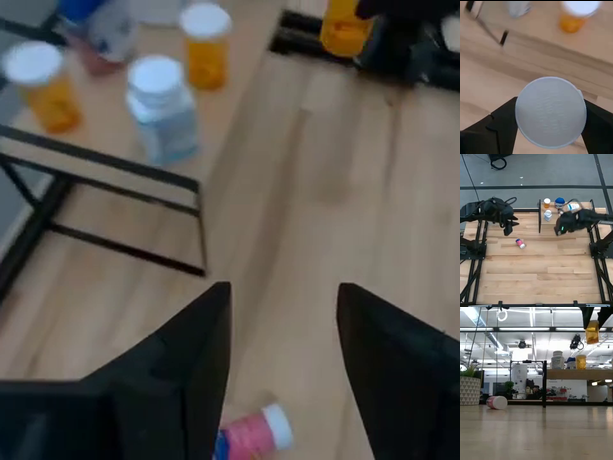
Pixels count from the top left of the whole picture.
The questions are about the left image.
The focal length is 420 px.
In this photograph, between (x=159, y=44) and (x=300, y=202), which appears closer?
(x=159, y=44)

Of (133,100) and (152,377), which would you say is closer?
(152,377)

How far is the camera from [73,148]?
0.342m

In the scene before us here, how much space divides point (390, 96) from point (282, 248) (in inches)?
12.52

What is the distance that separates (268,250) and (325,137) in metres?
0.201

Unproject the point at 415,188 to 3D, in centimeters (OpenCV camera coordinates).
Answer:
(25.2, -5.6, 54.7)

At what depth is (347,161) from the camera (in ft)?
1.858

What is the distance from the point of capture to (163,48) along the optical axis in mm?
449

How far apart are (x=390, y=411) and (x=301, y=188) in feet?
1.580

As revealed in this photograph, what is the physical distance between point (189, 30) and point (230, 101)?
3.01 inches

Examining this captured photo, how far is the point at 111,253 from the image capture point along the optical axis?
1.632ft

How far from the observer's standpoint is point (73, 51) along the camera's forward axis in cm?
41.2

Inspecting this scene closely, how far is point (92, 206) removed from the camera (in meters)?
0.529

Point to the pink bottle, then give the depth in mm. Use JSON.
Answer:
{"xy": [257, 433], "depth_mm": 374}

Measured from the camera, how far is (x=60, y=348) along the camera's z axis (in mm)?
445

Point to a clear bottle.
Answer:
(161,109)

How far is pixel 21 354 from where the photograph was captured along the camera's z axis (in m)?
0.442

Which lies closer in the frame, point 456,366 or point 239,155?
point 456,366

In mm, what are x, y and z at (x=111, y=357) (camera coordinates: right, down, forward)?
(-124, 134, 441)
